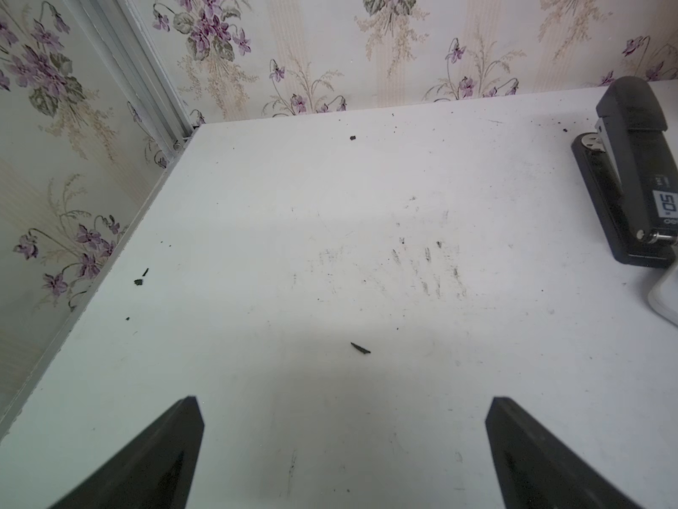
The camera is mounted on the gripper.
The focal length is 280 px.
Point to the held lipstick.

Not in this picture

